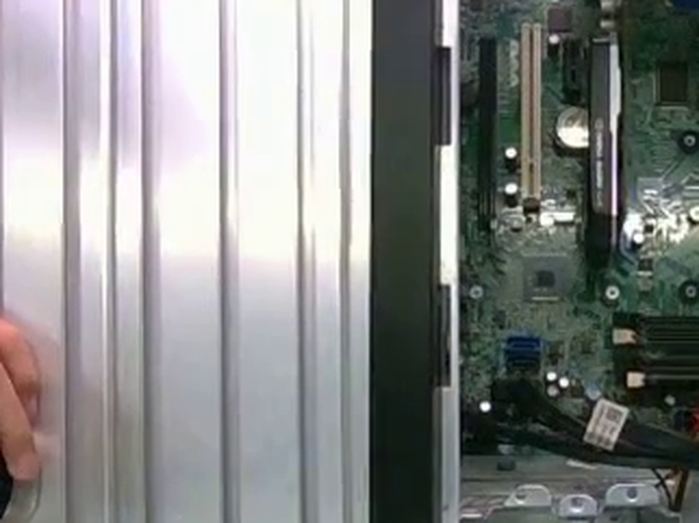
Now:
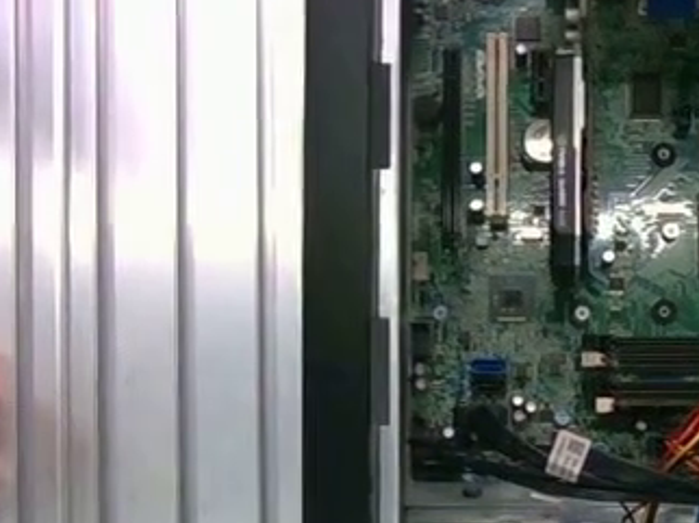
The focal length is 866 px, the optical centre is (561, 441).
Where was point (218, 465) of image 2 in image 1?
[260, 440]
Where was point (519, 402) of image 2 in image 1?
[553, 378]
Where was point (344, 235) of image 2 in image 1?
[408, 207]
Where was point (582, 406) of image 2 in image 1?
[613, 382]
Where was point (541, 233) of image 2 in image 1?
[573, 216]
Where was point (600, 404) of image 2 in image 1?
[631, 379]
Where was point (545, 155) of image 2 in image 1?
[578, 140]
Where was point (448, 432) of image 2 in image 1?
[484, 407]
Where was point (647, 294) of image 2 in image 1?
[675, 274]
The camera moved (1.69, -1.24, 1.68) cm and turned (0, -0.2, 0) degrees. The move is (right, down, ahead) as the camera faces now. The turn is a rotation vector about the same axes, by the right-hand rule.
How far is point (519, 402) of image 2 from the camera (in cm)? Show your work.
In image 1: (553, 378)
Lens distortion: small
Without the rotation = (553, 378) rotated by (0, 0.2, 0) degrees = (556, 378)
Shift in x = 556 − 519 = 37 px
Pixels from centre = 556 − 561 = -5 px
Depth = (focal length × move right − pixels from centre × move ahead) / shift = (866 × 1.69 − (-5) × 1.68) / 37 = (1463.54 − (-8.4)) / 37 = 1471.94 / 37 = 39.8 cm
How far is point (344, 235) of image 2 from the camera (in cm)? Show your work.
In image 1: (408, 207)
Lens distortion: small
Without the rotation = (408, 207) rotated by (0, 0.2, 0) degrees = (411, 207)
Shift in x = 411 − 344 = 67 px
Pixels from centre = 411 − 561 = -150 px
Depth = (focal length × move right − pixels from centre × move ahead) / shift = (866 × 1.69 − (-150) × 1.68) / 67 = (1463.54 − (-252)) / 67 = 1715.54 / 67 = 25.6 cm
